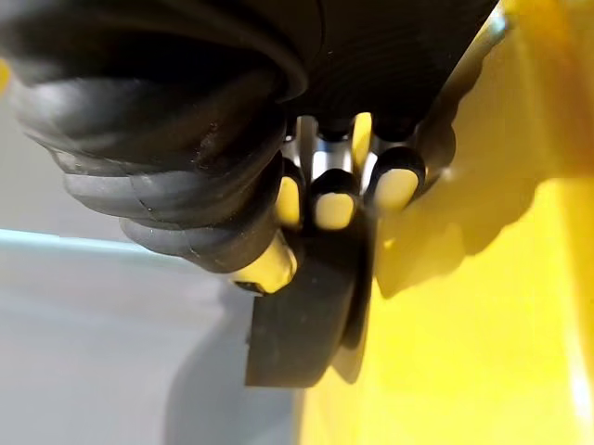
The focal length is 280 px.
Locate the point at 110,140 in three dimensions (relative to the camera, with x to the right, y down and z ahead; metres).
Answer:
(-0.029, -0.015, 0.045)

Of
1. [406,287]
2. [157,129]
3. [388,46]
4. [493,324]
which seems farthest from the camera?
[406,287]

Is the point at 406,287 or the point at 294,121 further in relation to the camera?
the point at 406,287

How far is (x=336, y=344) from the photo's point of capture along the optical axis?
6.36 inches

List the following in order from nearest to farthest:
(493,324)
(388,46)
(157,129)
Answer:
1. (157,129)
2. (388,46)
3. (493,324)

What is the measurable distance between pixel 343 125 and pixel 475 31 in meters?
0.046

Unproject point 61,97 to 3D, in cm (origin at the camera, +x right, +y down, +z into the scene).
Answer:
(-3.5, -2.1, 4.2)

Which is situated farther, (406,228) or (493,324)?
(406,228)

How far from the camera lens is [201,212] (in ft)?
0.206

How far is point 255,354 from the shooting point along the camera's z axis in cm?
15.0

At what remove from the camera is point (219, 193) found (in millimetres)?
61

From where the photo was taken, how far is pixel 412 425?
13.2cm

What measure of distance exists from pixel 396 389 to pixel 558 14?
17.0 cm

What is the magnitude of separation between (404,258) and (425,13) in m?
0.106

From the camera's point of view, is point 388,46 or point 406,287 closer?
point 388,46

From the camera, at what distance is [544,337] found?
0.081 metres

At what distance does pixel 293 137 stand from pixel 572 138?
0.089 m

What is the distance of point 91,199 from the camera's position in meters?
0.061

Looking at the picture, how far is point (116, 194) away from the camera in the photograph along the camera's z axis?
58 mm

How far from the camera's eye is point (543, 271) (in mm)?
83

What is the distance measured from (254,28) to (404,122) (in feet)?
0.230

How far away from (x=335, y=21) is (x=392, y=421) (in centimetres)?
17.5

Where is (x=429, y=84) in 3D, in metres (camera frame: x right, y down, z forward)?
(0.041, -0.044, 0.082)
